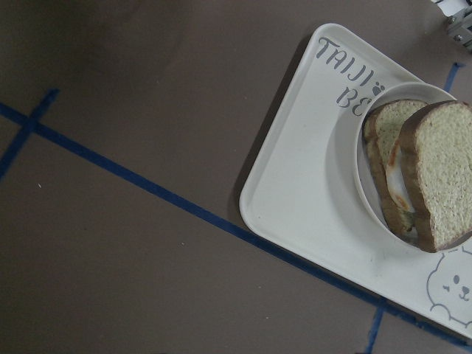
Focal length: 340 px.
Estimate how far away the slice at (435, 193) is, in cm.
34.9
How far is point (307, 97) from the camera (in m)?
0.39
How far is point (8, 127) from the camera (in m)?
0.30
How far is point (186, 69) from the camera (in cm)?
35.5
